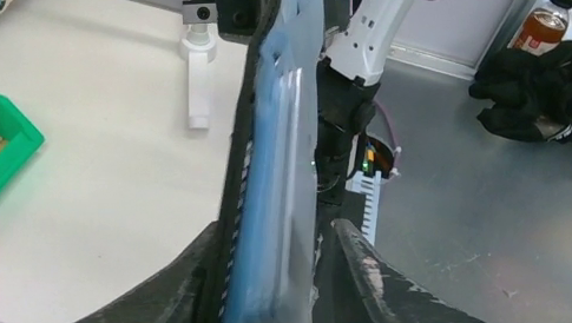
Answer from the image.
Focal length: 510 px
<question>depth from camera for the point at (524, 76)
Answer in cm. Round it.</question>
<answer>It's about 82 centimeters away.</answer>
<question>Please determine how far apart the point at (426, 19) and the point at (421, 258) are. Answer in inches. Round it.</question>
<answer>~18 inches</answer>
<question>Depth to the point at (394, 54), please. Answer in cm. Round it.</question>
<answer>90 centimeters.</answer>
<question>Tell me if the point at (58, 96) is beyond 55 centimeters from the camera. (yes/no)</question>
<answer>yes</answer>
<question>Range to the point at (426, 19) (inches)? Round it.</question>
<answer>Roughly 35 inches.</answer>
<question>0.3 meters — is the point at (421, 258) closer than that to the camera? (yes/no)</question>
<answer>no</answer>
